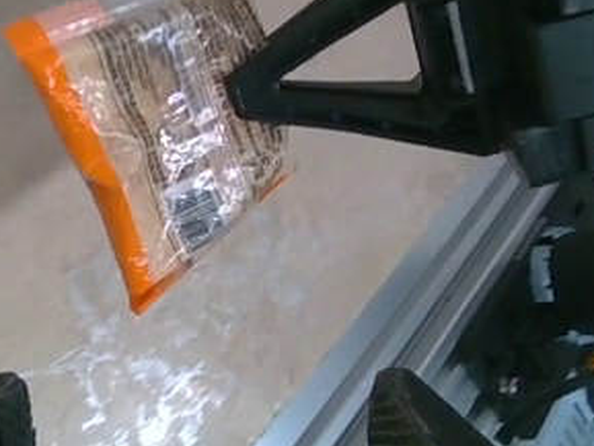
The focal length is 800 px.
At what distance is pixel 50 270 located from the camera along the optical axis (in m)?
0.320

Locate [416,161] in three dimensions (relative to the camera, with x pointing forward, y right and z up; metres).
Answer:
(0.477, 0.068, 0.037)

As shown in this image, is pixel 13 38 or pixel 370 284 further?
pixel 370 284

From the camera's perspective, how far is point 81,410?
0.319 m

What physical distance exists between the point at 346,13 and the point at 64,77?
8.1 cm

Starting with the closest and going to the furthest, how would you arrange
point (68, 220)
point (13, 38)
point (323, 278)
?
point (13, 38)
point (68, 220)
point (323, 278)

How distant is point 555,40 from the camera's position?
19.7 centimetres

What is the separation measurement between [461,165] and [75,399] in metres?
0.283

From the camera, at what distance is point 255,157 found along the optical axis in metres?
0.270

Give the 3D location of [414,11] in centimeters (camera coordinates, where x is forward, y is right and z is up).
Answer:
(23.0, 3.3, 6.1)

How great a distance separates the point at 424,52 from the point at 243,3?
0.203 feet

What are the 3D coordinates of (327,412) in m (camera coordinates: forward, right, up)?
(0.402, 0.013, -0.090)

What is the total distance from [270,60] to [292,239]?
18.0 centimetres

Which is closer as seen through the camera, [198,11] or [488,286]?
[198,11]

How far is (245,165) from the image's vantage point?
0.268 m

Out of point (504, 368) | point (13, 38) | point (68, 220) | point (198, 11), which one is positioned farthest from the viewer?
point (504, 368)

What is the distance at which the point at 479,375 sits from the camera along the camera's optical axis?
1.542ft

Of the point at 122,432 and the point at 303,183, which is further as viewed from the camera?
the point at 303,183

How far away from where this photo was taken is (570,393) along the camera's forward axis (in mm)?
497

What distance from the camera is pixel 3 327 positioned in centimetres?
30.3

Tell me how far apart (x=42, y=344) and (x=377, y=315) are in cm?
18.7

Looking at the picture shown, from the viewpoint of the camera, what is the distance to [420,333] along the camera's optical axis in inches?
17.90

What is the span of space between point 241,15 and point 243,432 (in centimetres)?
19.5
